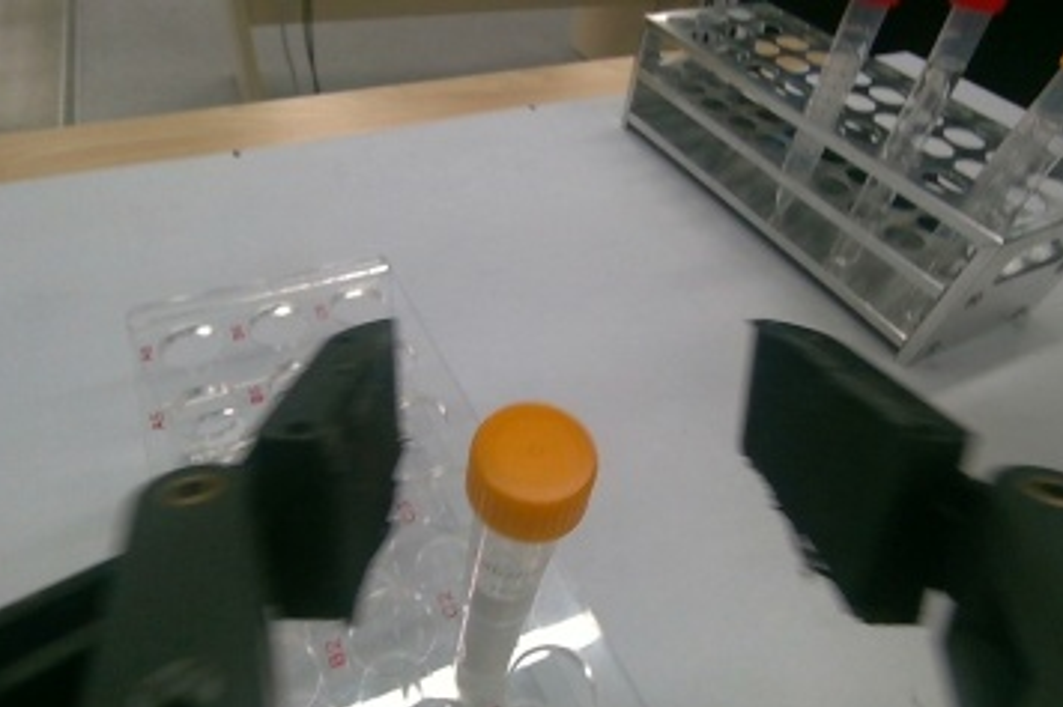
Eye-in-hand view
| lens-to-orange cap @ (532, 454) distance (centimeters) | 10.3 |
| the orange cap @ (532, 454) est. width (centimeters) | 2.0 |
